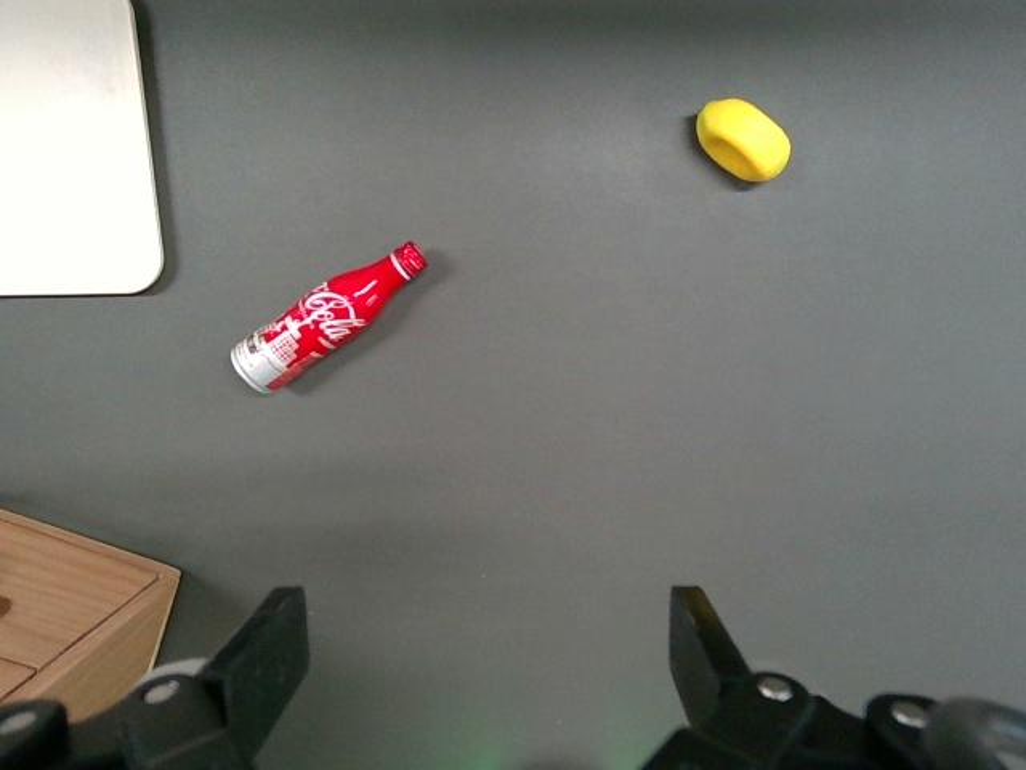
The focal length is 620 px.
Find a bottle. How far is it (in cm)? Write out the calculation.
Location: (340, 308)
Opposite edges: (241, 376), (420, 254)
Size in the image = √((420 − 241)² + (376 − 254)²) = 217 px
True size ≈ 18.8 cm
Distance = focal length × true size ÷ size in the image = 620 × 18.8 ÷ 217 = 53.7 cm
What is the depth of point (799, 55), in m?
0.545
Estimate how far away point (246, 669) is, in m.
0.111
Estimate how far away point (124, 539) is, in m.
0.601
